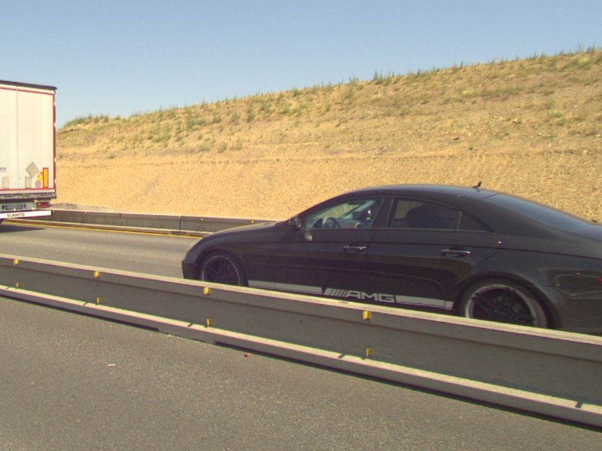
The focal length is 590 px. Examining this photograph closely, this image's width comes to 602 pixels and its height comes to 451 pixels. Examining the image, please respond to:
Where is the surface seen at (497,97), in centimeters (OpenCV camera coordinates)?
(1483, -973, 4892)

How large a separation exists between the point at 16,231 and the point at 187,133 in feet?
155

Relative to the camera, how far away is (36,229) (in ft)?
55.4

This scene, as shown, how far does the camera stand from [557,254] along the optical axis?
502cm

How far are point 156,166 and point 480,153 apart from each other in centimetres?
2729

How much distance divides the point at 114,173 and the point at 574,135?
36.8 metres

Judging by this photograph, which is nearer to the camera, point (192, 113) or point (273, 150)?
point (273, 150)

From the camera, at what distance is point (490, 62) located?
5390 cm

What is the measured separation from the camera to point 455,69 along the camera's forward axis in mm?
54625

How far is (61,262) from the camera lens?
1017 centimetres

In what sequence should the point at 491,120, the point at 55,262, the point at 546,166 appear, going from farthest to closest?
the point at 491,120 → the point at 546,166 → the point at 55,262

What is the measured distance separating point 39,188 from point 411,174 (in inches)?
1106

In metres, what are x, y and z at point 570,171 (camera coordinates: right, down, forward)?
(14.04, -2.94, 34.90)

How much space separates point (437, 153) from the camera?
40.2 metres

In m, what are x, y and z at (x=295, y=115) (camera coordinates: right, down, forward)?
(-0.60, -10.30, 57.51)

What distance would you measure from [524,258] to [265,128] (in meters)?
53.4

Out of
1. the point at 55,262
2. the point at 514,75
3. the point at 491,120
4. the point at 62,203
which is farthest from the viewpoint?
the point at 514,75

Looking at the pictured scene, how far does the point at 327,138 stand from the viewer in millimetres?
51724

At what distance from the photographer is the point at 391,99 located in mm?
53996

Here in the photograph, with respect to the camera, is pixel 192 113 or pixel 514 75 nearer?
pixel 514 75

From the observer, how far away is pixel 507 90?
161ft

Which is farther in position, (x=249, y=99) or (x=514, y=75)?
(x=249, y=99)

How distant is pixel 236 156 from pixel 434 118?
15.9 metres
